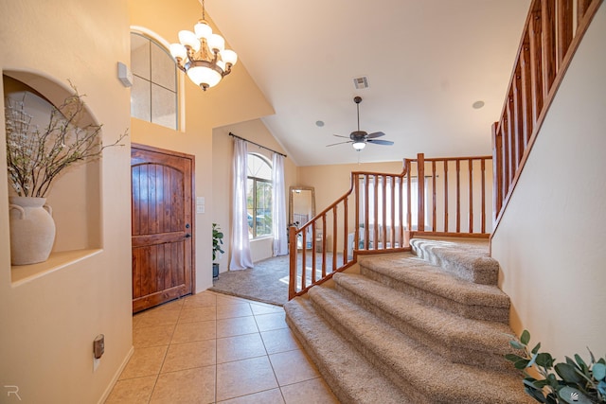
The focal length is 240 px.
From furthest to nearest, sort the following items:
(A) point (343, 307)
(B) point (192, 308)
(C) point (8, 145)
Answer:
(B) point (192, 308)
(A) point (343, 307)
(C) point (8, 145)

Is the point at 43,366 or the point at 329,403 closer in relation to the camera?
the point at 43,366

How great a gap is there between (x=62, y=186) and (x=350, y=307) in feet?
7.87

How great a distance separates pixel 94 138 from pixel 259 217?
173 inches

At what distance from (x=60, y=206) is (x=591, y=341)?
9.37 ft

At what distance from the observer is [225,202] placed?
4.88m

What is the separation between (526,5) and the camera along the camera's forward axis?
2.88m

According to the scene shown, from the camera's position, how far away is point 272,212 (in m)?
6.34

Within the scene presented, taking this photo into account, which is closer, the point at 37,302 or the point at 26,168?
the point at 37,302

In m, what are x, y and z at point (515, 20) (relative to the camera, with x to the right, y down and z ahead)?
(2.69, -2.30, 3.08)

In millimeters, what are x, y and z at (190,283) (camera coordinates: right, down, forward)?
(-1658, 1203, 3600)

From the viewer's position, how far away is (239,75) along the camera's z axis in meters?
4.30

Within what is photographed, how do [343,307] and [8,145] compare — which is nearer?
[8,145]

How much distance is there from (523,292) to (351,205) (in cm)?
570

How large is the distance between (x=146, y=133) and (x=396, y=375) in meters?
3.55

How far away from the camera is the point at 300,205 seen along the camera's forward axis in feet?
23.9

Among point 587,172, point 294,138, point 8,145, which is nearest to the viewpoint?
point 587,172

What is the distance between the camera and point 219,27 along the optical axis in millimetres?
3961

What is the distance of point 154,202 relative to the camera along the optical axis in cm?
319

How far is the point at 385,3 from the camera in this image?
307 centimetres

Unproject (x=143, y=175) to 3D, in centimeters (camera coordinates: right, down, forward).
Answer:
(-201, -33, 307)

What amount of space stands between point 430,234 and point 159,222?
3.60 meters

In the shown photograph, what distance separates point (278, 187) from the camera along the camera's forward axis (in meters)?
6.36
